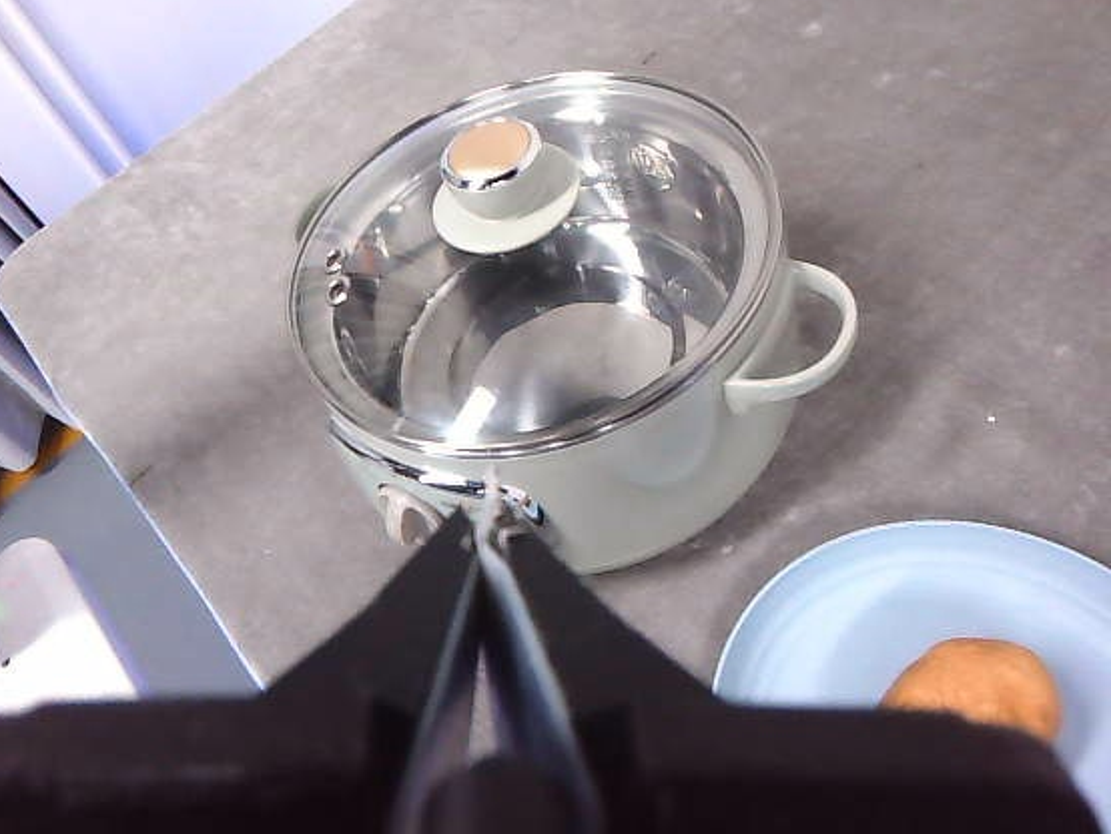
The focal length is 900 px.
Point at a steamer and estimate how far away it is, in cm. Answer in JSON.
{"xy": [710, 424], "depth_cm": 38.0}
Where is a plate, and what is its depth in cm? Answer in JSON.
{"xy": [831, 642], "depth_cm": 40.3}
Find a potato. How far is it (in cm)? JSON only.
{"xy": [975, 684], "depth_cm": 33.5}
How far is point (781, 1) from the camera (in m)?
0.697
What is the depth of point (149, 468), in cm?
59.2
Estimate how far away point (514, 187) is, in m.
0.383
